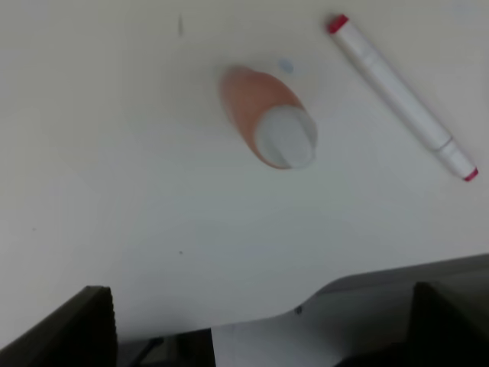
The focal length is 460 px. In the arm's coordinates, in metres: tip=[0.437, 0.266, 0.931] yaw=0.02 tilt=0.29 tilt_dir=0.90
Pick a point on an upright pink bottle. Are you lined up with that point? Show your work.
Upright pink bottle: pixel (271, 127)
Where the gripper would land: (203, 191)
Error right in the image ~ 0.038 m
Error up in the image ~ 0.037 m
Image right, in the arm's axes = (cos(yaw), sin(yaw)) = (cos(0.02), sin(0.02)) = (1.000, 0.020)
Image up, in the arm's axes = (-sin(yaw), cos(yaw)) = (-0.020, 1.000)
Move = error right * image right + error up * image up = 0.038 * (1.000, 0.020) + 0.037 * (-0.020, 1.000) = (0.037, 0.038) m
Goal = tip + move = (0.437, 0.266) + (0.037, 0.038) = (0.474, 0.304) m
Distance to move = sqrt(0.037**2 + 0.038**2) = 0.053 m
Lined up (within 0.02 m)? 0.053 >= 0.02, so no
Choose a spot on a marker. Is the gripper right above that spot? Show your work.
Marker: pixel (401, 95)
Where the gripper would land: (203, 191)
Error right in the image ~ 0.117 m
Error up in the image ~ 0.054 m
Image right, in the arm's axes = (cos(yaw), sin(yaw)) = (cos(0.02), sin(0.02)) = (1.000, 0.020)
Image up, in the arm's axes = (-sin(yaw), cos(yaw)) = (-0.020, 1.000)
Move = error right * image right + error up * image up = 0.117 * (1.000, 0.020) + 0.054 * (-0.020, 1.000) = (0.116, 0.056) m
Goal = tip + move = (0.437, 0.266) + (0.116, 0.056) = (0.553, 0.322) m
Distance to move = sqrt(0.116**2 + 0.056**2) = 0.129 m
Lined up (within 0.02 m)? 0.129 >= 0.02, so no
